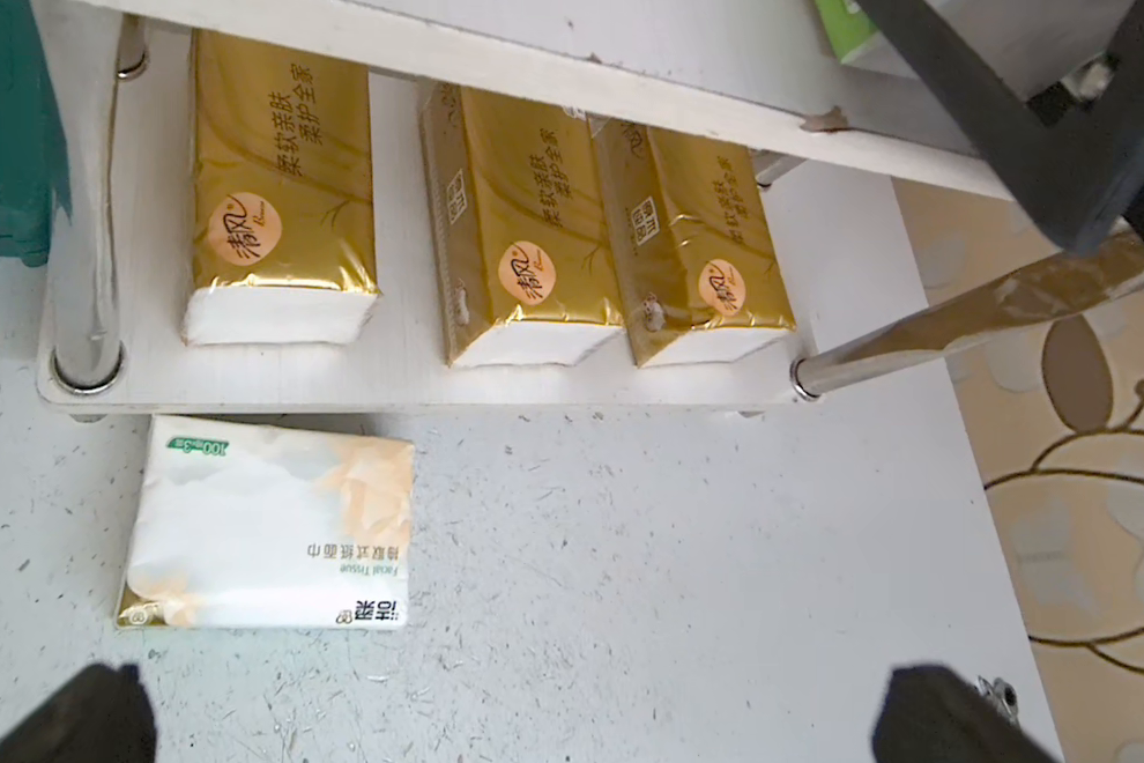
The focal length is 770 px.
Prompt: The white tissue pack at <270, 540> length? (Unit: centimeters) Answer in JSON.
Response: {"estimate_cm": 12.8}

